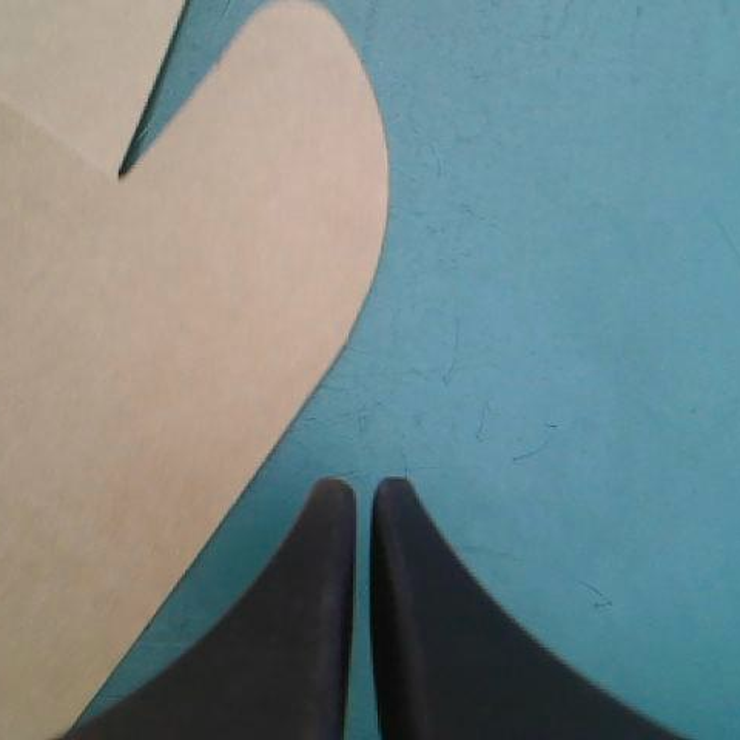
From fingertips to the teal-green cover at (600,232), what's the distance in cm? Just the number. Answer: 21.5
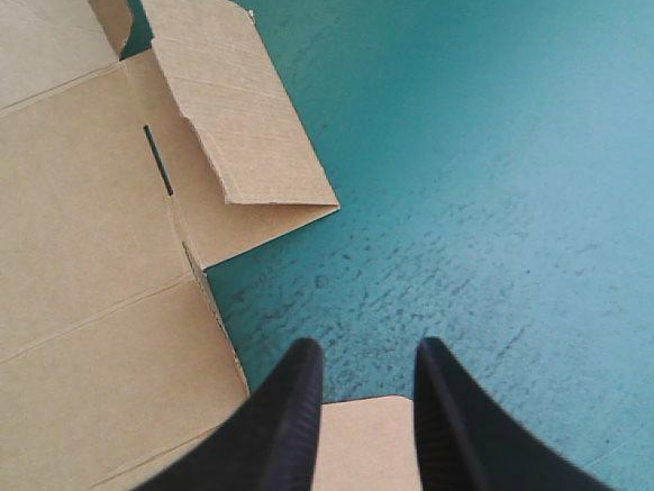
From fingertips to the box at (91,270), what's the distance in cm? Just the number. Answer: 31.6
